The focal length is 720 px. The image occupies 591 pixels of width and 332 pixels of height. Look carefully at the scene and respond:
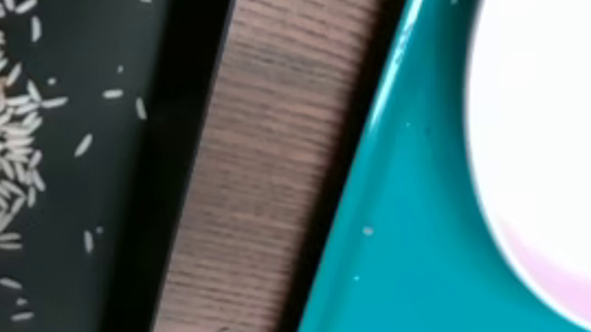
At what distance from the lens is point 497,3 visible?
0.210 metres

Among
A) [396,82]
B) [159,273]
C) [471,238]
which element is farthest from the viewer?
[471,238]

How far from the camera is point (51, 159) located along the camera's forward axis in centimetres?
19.7

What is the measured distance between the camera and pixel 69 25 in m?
0.189

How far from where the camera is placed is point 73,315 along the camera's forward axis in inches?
8.37

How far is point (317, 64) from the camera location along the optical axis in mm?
213

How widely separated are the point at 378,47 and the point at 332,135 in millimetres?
29

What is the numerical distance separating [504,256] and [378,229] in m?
0.040

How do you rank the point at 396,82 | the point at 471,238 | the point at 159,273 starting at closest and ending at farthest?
the point at 159,273, the point at 396,82, the point at 471,238

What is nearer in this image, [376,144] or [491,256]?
[376,144]

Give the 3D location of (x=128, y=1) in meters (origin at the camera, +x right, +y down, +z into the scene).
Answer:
(-0.045, -0.044, 0.192)

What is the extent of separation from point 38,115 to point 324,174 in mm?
86

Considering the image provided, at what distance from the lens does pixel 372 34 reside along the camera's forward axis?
0.215 m

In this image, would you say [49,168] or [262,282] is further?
[262,282]

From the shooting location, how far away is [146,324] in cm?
18.9

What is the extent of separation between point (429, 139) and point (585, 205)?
61 millimetres

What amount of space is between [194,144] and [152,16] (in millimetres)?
43

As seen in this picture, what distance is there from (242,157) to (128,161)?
3.4cm

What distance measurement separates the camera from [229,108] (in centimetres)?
21.0

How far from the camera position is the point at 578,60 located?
0.735 ft

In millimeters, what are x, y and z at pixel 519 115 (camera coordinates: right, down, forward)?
(69, -15, 225)

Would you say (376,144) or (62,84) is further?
(376,144)

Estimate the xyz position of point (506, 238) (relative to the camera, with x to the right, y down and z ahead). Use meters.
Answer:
(0.066, 0.023, 0.227)
